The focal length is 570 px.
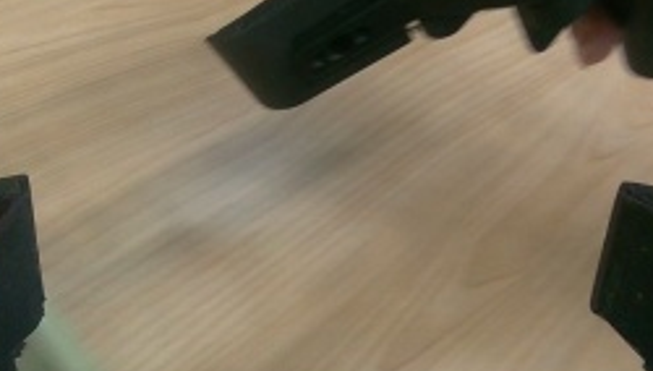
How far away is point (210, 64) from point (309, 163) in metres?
0.08

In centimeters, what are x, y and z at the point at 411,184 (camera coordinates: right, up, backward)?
(4.0, 0.1, -28.1)

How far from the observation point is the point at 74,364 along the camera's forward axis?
183 mm

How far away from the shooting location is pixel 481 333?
0.24 metres

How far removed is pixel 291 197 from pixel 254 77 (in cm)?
13.0

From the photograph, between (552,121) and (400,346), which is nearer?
(400,346)

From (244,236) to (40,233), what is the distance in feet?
0.26

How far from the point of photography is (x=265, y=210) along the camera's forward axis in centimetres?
24.6

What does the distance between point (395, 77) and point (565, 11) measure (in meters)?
0.22

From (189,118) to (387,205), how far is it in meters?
0.10

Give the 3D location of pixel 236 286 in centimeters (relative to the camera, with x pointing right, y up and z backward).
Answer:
(-3.6, -3.9, -22.1)

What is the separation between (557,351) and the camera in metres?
0.25

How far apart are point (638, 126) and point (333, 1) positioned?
1.007 feet

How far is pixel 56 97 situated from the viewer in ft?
0.81

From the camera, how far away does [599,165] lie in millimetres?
331

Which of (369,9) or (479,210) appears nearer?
(369,9)

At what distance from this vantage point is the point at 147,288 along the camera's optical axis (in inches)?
8.19

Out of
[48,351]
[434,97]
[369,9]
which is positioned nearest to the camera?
[369,9]

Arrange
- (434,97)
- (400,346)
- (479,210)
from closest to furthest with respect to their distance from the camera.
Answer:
1. (400,346)
2. (479,210)
3. (434,97)

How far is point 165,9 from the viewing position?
303 mm

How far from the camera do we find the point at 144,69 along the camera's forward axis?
27.3cm

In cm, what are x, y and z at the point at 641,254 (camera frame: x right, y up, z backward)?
(4.4, -1.0, -8.6)

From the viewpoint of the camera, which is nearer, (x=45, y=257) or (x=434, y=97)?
(x=45, y=257)
